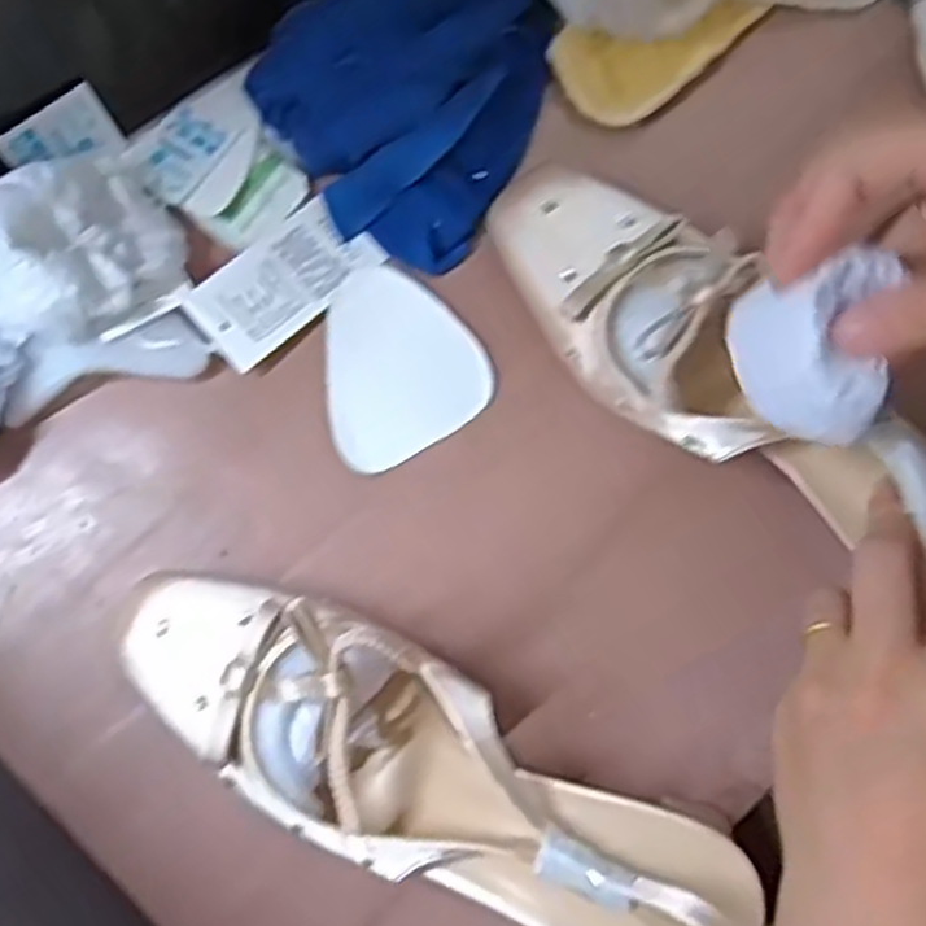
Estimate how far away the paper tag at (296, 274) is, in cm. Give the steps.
Opposite edges: (215, 352), (367, 235)
Actual size ~ 8.2 cm
Size in pixels = sqrt((367 - 215)**2 + (352 - 235)**2) = 192 px
Focal length ~ 1000 px
Distance = focal length * actual size / size in pixels = 1000 * 8.2 / 192 = 42.7 cm
